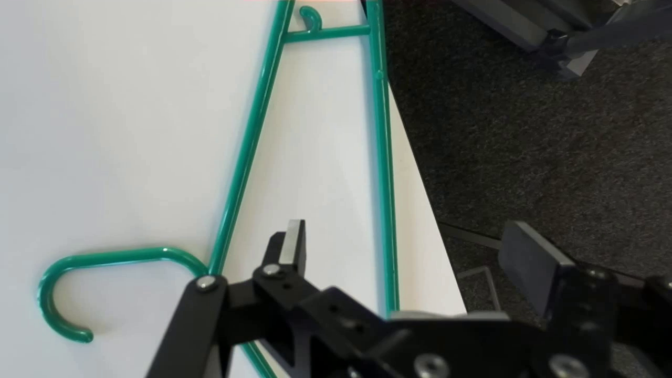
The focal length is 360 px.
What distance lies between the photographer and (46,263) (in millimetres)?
234

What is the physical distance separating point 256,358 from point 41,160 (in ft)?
0.613

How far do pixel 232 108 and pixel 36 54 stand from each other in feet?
0.376

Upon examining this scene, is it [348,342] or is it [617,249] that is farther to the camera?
[617,249]

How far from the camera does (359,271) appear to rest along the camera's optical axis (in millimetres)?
241

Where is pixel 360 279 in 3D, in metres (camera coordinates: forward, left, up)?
(0.243, -0.020, -0.061)

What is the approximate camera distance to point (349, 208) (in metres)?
0.232

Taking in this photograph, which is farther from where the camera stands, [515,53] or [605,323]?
[515,53]

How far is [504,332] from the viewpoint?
83 millimetres

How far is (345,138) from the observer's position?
0.729 feet

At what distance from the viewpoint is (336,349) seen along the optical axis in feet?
0.265

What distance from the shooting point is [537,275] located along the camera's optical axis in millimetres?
125

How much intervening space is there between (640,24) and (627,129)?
45.5 centimetres

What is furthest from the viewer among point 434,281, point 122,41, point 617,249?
point 617,249

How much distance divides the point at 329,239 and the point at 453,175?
84.2 centimetres

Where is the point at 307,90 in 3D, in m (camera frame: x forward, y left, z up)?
(0.215, 0.014, 0.059)

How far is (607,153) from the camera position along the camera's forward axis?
100.4 centimetres

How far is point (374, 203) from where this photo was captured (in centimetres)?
23.1

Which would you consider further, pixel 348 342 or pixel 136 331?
pixel 136 331

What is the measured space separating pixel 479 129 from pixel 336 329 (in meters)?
0.999

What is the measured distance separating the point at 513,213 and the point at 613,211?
0.297 meters

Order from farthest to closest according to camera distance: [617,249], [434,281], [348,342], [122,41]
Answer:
[617,249] > [434,281] > [122,41] > [348,342]

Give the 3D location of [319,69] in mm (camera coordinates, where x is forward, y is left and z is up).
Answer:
(213, 6, 71)
